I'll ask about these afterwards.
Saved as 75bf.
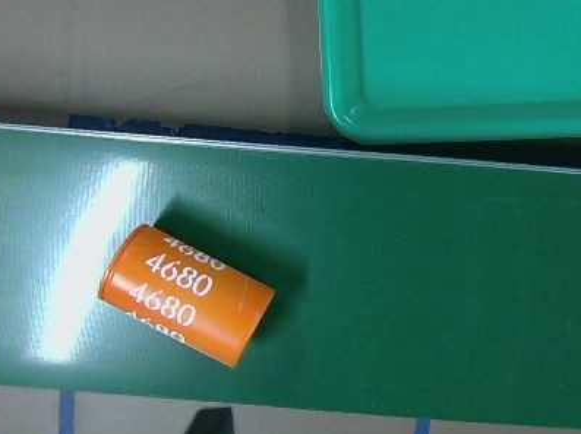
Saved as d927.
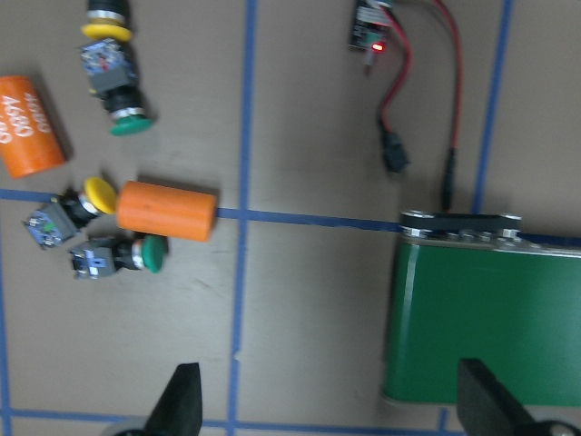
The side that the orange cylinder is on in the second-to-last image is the left.
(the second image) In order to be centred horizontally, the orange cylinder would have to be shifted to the right.
